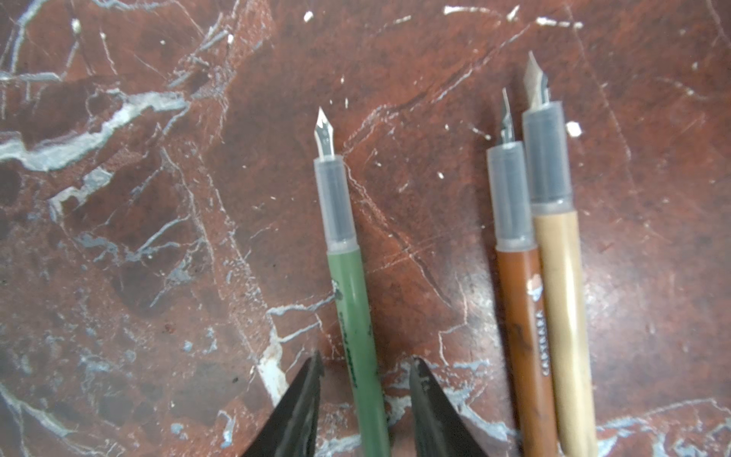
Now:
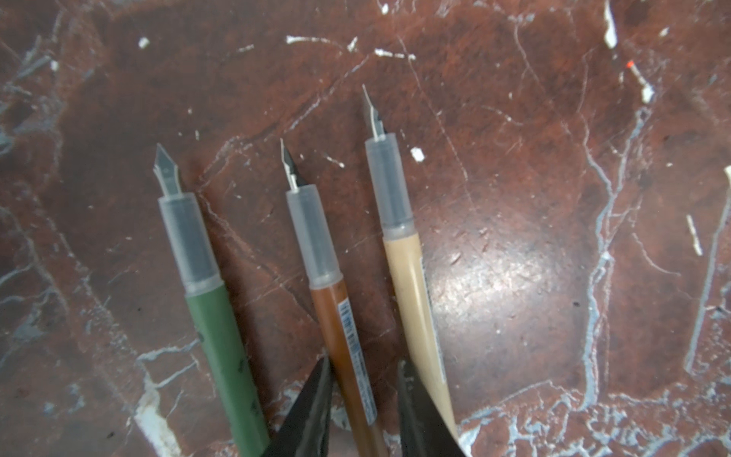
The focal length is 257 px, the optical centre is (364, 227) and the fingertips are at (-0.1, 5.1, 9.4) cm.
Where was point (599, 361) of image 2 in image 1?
out of view
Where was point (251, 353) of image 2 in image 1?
[373, 320]
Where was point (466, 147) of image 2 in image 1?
[633, 123]
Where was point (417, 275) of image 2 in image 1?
[572, 256]
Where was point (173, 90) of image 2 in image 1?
[330, 60]
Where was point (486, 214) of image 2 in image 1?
[650, 198]
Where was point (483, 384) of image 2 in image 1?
[624, 390]
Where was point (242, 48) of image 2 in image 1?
[399, 19]
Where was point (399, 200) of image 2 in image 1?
[558, 173]
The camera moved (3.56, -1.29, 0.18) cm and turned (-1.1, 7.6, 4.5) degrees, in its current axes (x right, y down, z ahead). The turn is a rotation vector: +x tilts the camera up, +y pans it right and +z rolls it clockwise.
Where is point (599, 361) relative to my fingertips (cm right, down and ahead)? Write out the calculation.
In image 1: out of view, so can't triangulate
Estimated depth ≈ 9.9 cm
Right of the camera ≈ 9.1 cm
Down from the camera ≈ 4.8 cm
Offset = (right, down, depth) - fingertips = (9.1, 4.8, 9.9) - (-0.1, 5.1, 9.4) = (9.2, -0.3, 0.5) cm
Is that point where the fingertips would close? no
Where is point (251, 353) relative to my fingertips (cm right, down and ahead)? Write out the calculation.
In image 1: (373, 320)
Lens distortion: small
Without the rotation = (373, 320) rotated by (1.1, -7.6, -4.5) degrees = (346, 315)
Shift in x = 346 - 251 = 95 px
Pixels from centre = 346 - 364 = -18 px
Depth = (focal length × move right - pixels from centre × move ahead) / shift = (257 × 3.56 - (-18) × 0.18) / 95 = (914.92 - (-3.24)) / 95 = 918.16 / 95 = 9.7 cm
Right of the camera ≈ -4.2 cm
Down from the camera ≈ 4.4 cm
Offset = (right, down, depth) - fingertips = (-4.2, 4.4, 9.7) - (-0.1, 5.1, 9.4) = (-4.1, -0.7, 0.3) cm
Is that point where the fingertips would close? maybe
